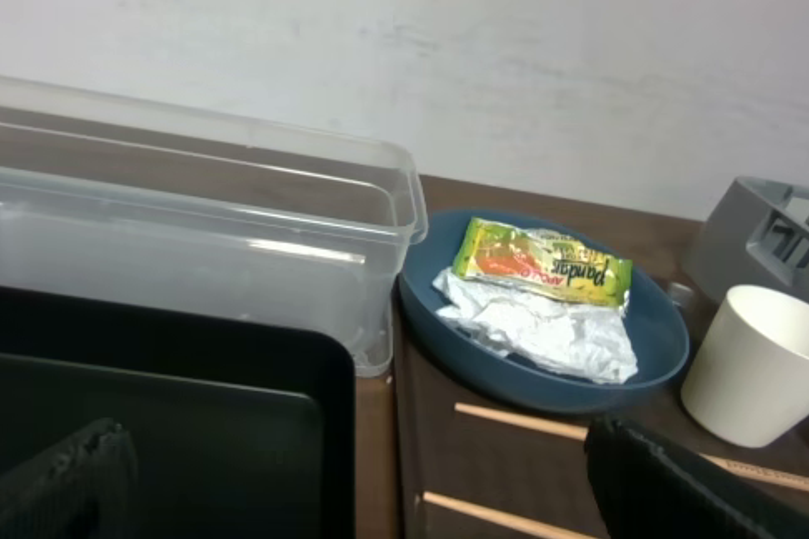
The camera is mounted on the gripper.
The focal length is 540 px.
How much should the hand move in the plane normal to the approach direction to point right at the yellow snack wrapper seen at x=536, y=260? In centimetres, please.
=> right 14.6 centimetres and down 12.6 centimetres
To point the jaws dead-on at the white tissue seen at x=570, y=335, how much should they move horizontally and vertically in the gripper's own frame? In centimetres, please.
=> right 14.7 centimetres and down 14.2 centimetres
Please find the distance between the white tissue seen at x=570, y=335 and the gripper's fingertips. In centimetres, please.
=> 31.5 centimetres
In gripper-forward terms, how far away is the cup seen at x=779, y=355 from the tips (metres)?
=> 0.175 metres
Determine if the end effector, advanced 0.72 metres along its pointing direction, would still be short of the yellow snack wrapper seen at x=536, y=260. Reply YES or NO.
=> NO
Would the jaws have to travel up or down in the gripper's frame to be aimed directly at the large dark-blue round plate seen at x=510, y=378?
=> down
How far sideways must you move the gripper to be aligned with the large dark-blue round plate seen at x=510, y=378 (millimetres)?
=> right 88 millimetres
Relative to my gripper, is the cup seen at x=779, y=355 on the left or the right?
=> right
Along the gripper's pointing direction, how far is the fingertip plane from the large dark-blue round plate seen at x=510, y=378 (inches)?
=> 6.9 inches
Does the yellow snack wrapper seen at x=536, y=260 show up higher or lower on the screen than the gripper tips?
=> higher
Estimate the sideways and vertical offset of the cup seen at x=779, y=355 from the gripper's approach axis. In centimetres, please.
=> right 23.8 centimetres and down 11.2 centimetres
